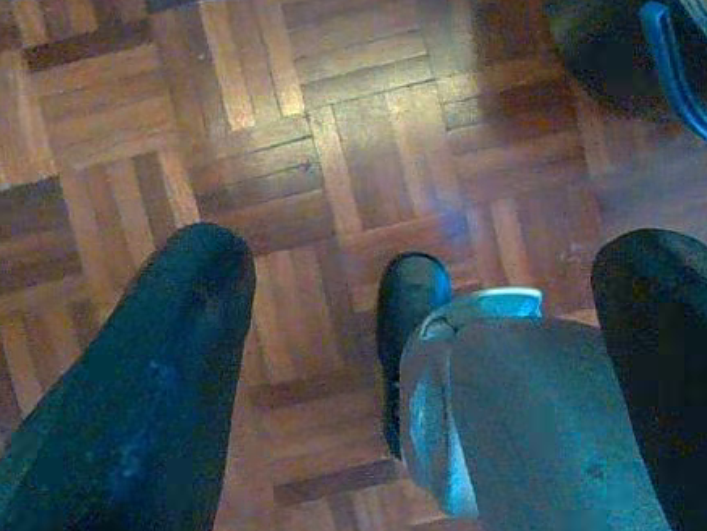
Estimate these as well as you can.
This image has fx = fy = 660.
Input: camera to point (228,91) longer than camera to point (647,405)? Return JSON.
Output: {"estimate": true}
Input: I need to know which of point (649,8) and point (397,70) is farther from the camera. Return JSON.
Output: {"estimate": "point (397,70)"}
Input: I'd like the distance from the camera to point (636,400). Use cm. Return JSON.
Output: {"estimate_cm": 9.3}
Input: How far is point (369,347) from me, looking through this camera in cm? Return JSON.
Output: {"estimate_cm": 64.7}
